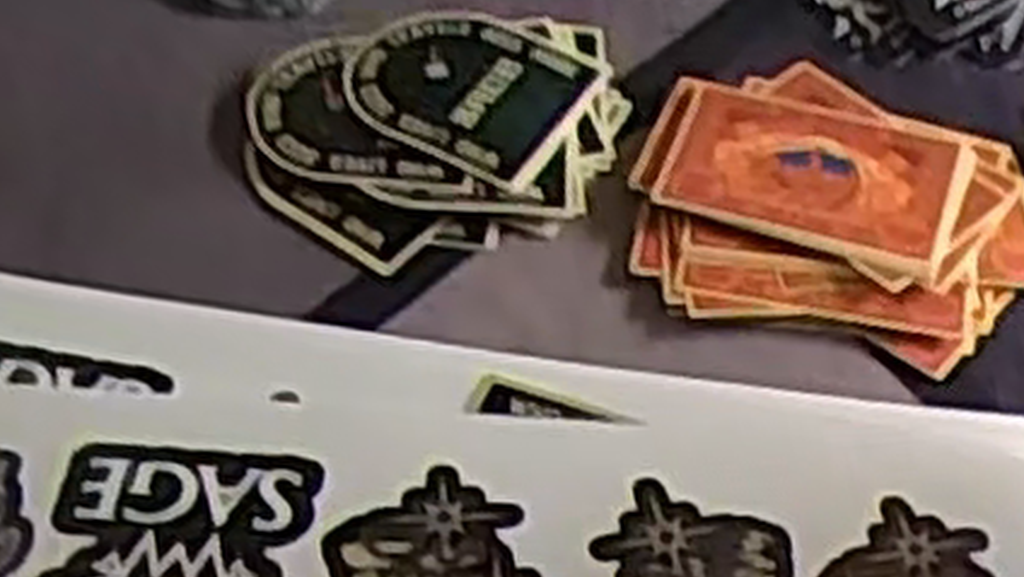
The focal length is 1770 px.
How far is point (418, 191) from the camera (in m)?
0.504
